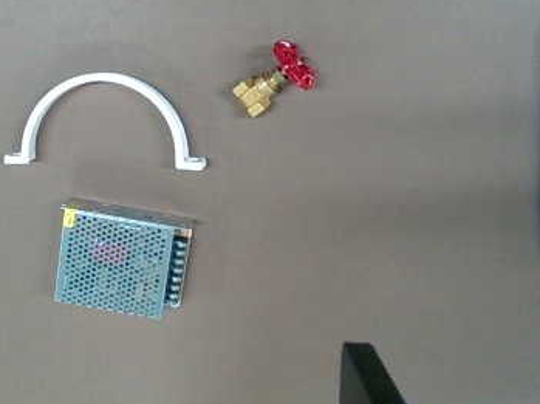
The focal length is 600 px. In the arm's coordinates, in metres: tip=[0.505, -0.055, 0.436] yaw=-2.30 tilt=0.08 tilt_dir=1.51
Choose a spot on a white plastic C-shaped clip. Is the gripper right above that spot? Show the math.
White plastic C-shaped clip: at (187, 161)
Spot straight below the gripper: (218, 150)
Offset right in the picture ≈ -0.029 m
Offset up in the picture ≈ -0.007 m
Picture right, in the arm's axes = (cos(yaw), sin(yaw)) = (cos(-2.30), sin(-2.30)) = (-0.666, -0.746)
Picture up, in the arm's axes = (-sin(yaw), cos(yaw)) = (0.746, -0.666)
Move = offset right · picture right + offset up · picture up = -0.029 · (-0.666, -0.746) + (-0.007) · (0.746, -0.666) = (0.014, 0.026) m
Goal = tip + move = (0.505, -0.055) + (0.014, 0.026) = (0.519, -0.029) m
Distance to move = √(0.014² + 0.026²) = 0.030 m
Lined up (within 0.02 m)? 0.030 ≥ 0.02, so no
